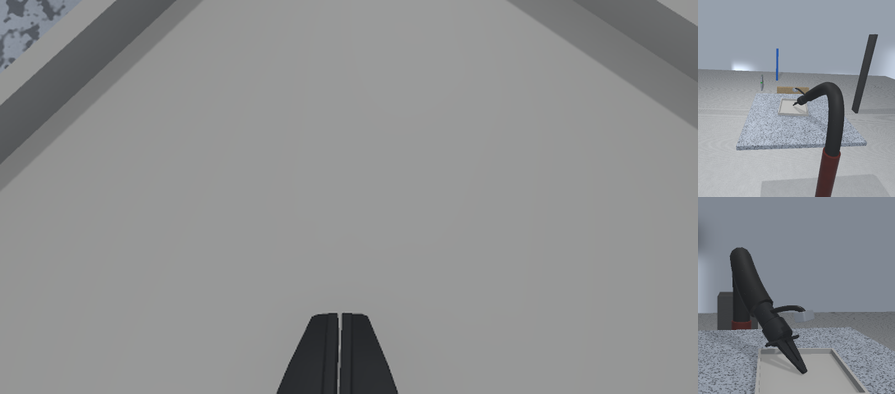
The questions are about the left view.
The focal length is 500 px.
So how far away from us is the tray near 392,167 in this picture (mm)? Leave out the unit.
Answer:
141
Judging from the image, how far is point 430,240 from the tray near 392,167 (mm)? Leave out the unit.
Answer:
23
Which is at a greater distance from the camera, point 435,25 or point 674,294?
Answer:
point 435,25
Guess how far point 390,67 is from the lens. In mm, please. Leave out the unit.
Answer:
149
Estimate the distance from the camera to point 371,131. In mm, please. Leave out the unit.
Answer:
144
What distance is point 275,267 from the camera at (mm)? Leave out the unit.
Answer:
134
